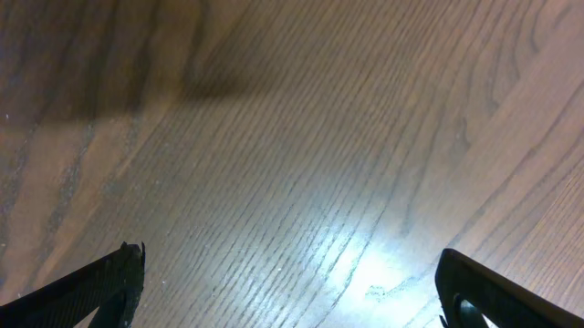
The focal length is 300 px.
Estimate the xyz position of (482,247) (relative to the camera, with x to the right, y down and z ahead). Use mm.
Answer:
(152, 67, 231)

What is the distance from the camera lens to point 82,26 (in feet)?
0.50

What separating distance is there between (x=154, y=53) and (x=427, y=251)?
225 mm

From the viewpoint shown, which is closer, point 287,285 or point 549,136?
point 287,285

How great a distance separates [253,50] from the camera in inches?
6.79

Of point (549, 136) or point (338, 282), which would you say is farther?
point (549, 136)

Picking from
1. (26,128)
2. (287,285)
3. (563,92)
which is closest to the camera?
(26,128)

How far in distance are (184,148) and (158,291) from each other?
90 millimetres

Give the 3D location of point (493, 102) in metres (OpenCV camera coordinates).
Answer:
(0.148, -0.044, 0.213)

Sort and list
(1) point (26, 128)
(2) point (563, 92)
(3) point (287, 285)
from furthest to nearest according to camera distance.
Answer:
(2) point (563, 92), (3) point (287, 285), (1) point (26, 128)

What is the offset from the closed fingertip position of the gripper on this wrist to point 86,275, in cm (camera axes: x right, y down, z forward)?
(-4.9, -0.7, -2.3)

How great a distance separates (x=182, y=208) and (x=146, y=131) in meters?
0.05

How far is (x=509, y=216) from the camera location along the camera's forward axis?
23.3 centimetres

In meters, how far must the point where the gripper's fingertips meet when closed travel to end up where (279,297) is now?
0.12

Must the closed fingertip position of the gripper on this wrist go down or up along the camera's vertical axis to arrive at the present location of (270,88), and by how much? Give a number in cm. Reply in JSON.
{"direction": "up", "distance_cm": 7.9}

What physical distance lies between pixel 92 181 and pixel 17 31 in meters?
0.08

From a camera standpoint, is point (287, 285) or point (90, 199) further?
point (287, 285)

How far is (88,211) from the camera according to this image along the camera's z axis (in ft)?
0.55

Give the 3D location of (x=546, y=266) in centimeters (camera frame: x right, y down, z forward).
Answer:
(21.8, 8.8, 24.9)

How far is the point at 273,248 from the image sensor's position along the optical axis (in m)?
0.19

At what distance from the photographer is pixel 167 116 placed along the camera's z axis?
0.17 meters

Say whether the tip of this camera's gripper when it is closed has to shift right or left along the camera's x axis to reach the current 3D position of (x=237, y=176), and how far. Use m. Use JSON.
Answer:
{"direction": "left", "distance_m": 0.031}

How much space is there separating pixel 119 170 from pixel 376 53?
170 millimetres

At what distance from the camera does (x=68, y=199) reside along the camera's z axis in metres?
0.16

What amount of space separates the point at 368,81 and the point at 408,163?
6.4cm

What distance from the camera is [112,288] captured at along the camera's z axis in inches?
3.15

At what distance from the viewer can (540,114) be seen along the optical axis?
224 millimetres
